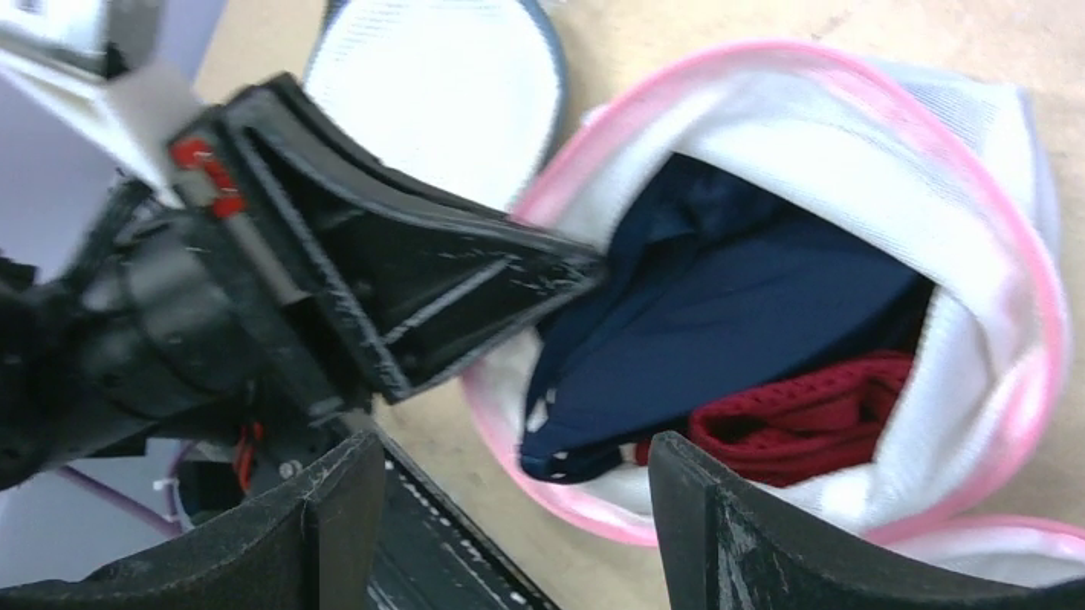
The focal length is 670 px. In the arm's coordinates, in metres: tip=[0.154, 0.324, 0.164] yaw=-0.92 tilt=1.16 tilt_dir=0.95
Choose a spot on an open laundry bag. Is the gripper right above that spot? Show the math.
Open laundry bag: pixel (994, 184)
Spot straight below the gripper: (731, 466)
Gap right in the image ≈ 0.096 m
Gap up in the image ≈ 0.063 m
Image right, in the arm's axes = (cos(yaw), sin(yaw)) = (cos(-0.92), sin(-0.92)) = (0.606, -0.796)
Image up, in the arm's axes = (-sin(yaw), cos(yaw)) = (0.796, 0.606)
Move = gap right · image right + gap up · image up = 0.096 · (0.606, -0.796) + 0.063 · (0.796, 0.606) = (0.108, -0.038) m
New position = tip + move = (0.154, 0.324) + (0.108, -0.038) = (0.262, 0.286) m
Distance to move = √(0.108² + (-0.038)²) = 0.114 m
Lined up (within 0.02 m)? 0.114 ≥ 0.02, so no
